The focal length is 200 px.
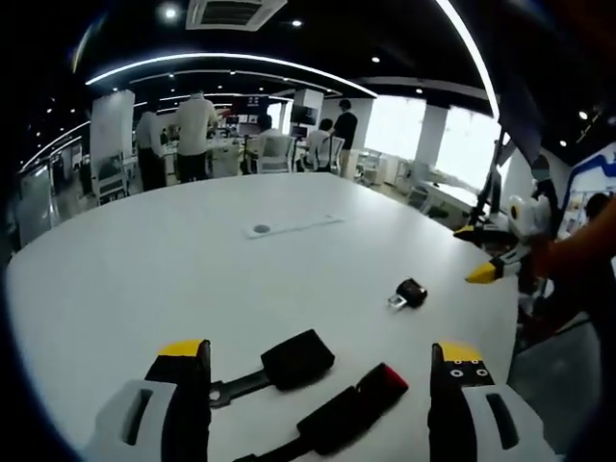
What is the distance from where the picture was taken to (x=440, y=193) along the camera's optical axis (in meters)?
1.769

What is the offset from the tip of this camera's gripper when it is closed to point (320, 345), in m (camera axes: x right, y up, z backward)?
(0.000, -0.054, -0.100)

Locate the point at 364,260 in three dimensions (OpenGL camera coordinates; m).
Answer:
(0.099, -0.029, -0.432)

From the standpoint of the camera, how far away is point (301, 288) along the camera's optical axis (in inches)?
13.12

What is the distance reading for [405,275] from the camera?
1.323 ft

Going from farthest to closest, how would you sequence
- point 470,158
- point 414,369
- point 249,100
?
1. point 470,158
2. point 249,100
3. point 414,369

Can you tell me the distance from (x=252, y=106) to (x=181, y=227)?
316.0 cm

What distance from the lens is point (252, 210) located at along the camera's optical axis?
573 mm

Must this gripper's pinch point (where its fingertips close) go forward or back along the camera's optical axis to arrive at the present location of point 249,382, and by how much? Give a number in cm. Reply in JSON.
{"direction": "forward", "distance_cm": 6.6}

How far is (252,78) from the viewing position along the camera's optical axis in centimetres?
385.3

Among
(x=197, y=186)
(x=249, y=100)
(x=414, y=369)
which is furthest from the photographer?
(x=249, y=100)

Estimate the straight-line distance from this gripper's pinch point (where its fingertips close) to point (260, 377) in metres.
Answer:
0.135

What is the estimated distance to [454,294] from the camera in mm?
367

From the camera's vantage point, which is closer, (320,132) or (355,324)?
(355,324)

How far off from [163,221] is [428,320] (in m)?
0.674

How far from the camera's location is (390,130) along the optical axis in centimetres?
405.3

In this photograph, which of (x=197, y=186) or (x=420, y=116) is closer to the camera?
(x=197, y=186)

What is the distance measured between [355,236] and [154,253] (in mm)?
488

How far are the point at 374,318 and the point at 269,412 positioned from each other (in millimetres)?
207

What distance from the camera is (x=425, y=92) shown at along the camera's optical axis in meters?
3.063

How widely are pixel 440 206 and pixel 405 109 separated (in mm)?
3138

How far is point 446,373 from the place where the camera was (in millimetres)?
64

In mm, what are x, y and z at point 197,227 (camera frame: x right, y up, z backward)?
(-303, 49, -448)

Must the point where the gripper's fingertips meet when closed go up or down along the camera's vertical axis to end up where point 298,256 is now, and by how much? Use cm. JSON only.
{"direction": "up", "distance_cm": 3.9}

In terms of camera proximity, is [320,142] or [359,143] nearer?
[320,142]

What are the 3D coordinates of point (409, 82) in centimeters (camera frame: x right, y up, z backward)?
(196.2, 354.4, -298.2)

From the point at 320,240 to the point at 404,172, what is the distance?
12.829 ft
